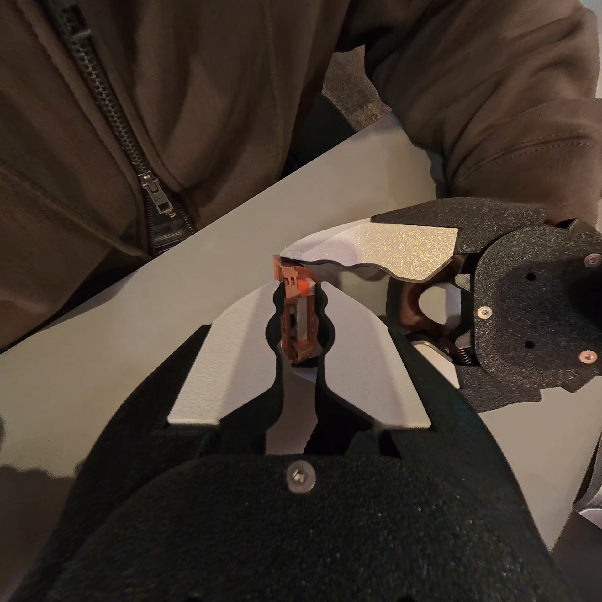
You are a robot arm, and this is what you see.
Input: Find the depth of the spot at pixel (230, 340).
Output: 3.5 inches
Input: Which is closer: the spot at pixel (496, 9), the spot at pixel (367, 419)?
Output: the spot at pixel (367, 419)
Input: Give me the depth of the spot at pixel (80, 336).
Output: 7.9 inches
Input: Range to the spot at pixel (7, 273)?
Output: 5.0 inches
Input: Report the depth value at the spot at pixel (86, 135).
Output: 4.8 inches
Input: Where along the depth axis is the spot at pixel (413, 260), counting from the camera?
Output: 4.9 inches
